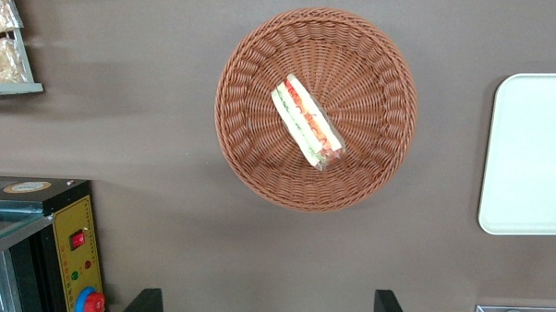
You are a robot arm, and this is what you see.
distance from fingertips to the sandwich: 0.35 meters
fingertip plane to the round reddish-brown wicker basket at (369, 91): 0.41 meters
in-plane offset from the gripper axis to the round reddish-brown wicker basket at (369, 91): 0.12 meters right; 0.12 meters up
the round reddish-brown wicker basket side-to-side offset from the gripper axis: 0.12 meters right
